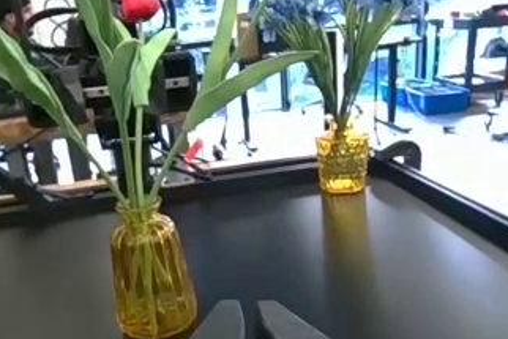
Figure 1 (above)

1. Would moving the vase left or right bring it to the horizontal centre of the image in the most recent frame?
right
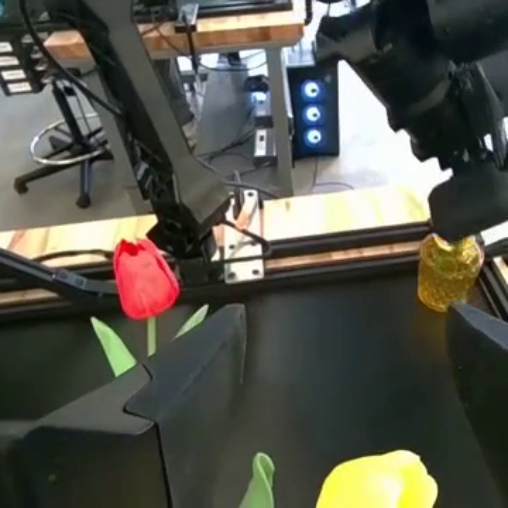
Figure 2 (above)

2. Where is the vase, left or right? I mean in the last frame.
right
